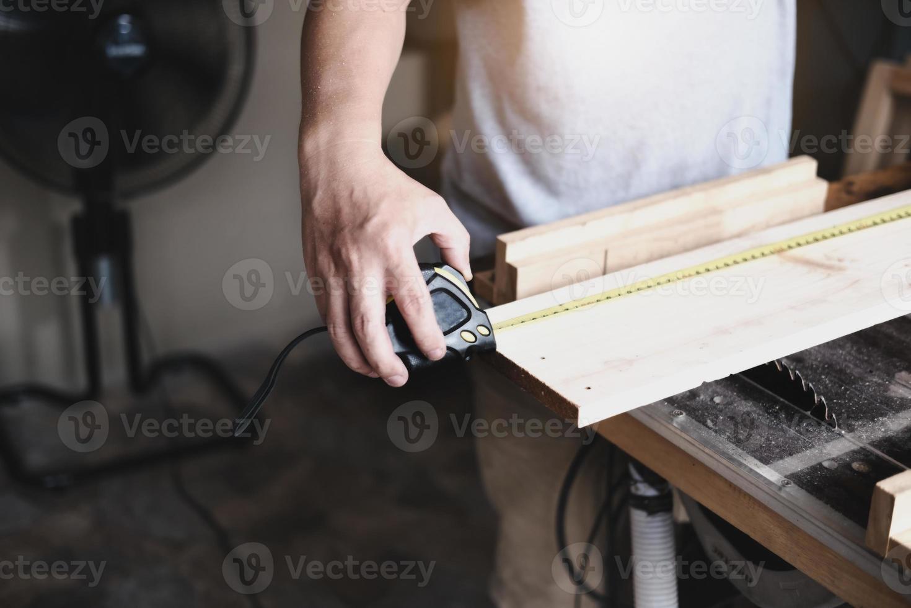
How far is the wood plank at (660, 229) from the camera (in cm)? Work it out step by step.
Endpoints: (493, 274), (823, 180)
True size ≈ 40.6 cm
Size in the image = sqrt((823 - 493)^2 + (274 - 180)^2) = 343 px
Focal length ≈ 850 px
Depth = focal length * true size / size in the image = 850 * 40.6 / 343 = 100.6 cm
